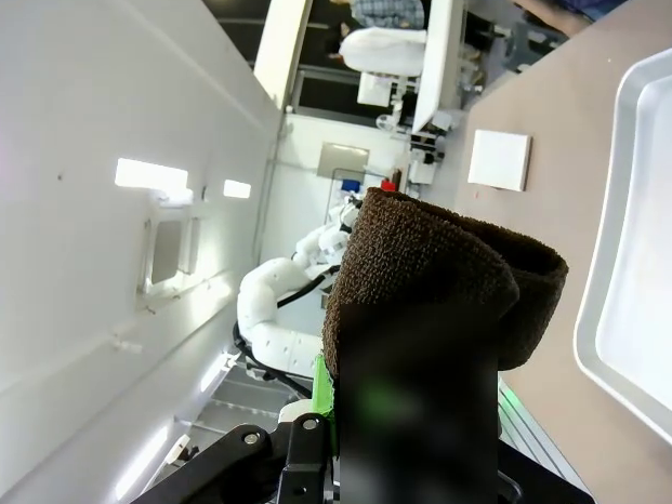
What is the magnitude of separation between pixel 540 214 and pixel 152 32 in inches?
104.46

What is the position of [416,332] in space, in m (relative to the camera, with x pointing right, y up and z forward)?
(0.022, -0.022, 0.104)

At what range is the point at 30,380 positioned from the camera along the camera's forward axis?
5.070 ft

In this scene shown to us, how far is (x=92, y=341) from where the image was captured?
6.972ft

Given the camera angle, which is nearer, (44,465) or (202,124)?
(44,465)

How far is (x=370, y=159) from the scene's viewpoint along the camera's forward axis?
19.129 ft

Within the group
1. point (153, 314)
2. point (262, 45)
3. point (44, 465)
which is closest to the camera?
point (44, 465)

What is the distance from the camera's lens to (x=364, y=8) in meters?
3.154

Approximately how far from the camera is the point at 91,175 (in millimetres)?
1953

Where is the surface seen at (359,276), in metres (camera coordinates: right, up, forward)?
(0.007, -0.007, 0.118)

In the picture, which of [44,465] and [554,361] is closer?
[554,361]

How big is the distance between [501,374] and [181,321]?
3341 millimetres

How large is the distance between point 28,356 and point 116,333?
871 mm

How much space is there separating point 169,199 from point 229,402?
8.480 ft

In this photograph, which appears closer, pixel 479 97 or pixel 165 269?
pixel 165 269

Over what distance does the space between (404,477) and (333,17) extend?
6.427 m

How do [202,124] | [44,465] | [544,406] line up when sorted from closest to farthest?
[544,406], [44,465], [202,124]

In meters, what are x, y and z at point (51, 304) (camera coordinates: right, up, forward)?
(-1.523, -0.275, 1.725)

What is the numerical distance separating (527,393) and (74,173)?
2231 millimetres

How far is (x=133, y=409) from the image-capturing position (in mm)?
2668

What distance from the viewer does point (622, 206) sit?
36.7 cm

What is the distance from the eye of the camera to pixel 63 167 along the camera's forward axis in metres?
1.699

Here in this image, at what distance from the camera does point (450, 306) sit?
0.358ft
